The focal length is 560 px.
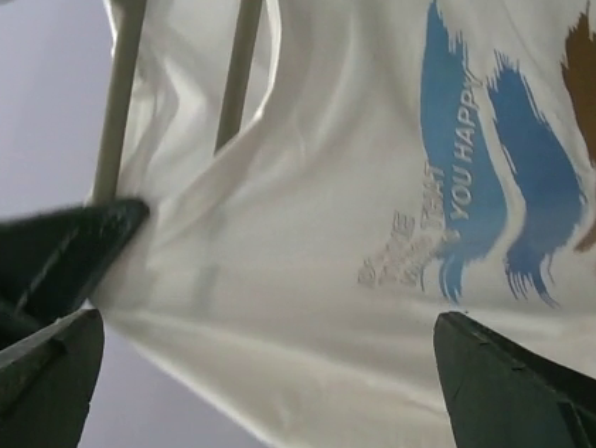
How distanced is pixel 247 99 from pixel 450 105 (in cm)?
12.5

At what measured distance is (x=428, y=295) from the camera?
0.352 m

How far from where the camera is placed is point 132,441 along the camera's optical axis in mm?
744

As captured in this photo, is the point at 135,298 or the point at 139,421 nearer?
the point at 135,298

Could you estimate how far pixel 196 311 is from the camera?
1.006 ft

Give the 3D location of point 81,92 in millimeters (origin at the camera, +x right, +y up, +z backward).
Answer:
(-278, 168, -708)

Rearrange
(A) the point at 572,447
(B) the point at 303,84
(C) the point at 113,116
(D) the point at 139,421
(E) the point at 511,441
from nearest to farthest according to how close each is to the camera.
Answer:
1. (A) the point at 572,447
2. (E) the point at 511,441
3. (C) the point at 113,116
4. (B) the point at 303,84
5. (D) the point at 139,421

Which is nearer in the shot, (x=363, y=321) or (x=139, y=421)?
(x=363, y=321)

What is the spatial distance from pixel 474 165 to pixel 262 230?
0.138 metres

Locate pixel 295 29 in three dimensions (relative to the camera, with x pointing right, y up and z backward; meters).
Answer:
(-0.002, 0.103, -0.298)

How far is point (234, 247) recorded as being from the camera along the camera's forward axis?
31.3 cm

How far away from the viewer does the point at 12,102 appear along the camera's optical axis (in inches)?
26.72

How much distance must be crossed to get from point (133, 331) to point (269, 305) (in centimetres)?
7.9

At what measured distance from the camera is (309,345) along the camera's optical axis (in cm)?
33.1

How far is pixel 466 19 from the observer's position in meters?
0.336

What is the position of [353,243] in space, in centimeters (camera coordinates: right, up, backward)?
(3.3, -1.2, -33.6)

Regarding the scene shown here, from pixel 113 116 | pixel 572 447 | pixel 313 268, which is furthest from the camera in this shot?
pixel 313 268

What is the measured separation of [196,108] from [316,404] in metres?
0.188

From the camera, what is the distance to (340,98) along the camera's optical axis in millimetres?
317

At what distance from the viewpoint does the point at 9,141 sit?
2.226 ft

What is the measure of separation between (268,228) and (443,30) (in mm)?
158

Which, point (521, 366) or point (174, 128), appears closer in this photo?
point (521, 366)

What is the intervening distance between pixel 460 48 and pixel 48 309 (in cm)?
27.3
